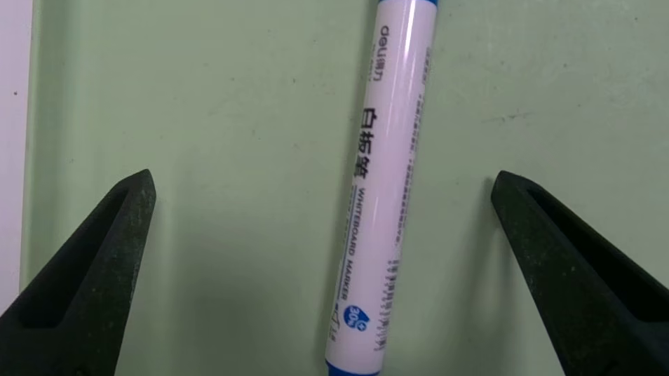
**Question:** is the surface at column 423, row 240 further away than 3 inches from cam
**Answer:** yes

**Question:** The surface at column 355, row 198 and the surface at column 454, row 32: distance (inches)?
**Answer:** 2.0

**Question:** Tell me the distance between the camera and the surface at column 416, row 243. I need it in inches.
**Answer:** 5.1

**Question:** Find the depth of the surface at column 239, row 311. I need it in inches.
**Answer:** 5.3

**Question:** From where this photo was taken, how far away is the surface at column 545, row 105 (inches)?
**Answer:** 4.9

